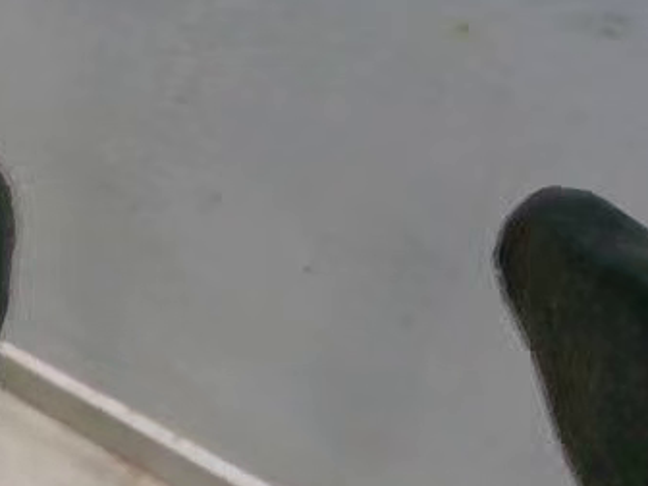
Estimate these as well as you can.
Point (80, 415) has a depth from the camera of 965 mm.
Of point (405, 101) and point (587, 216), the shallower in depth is point (587, 216).
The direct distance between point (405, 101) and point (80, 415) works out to 643 mm.
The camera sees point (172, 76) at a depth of 605 mm.
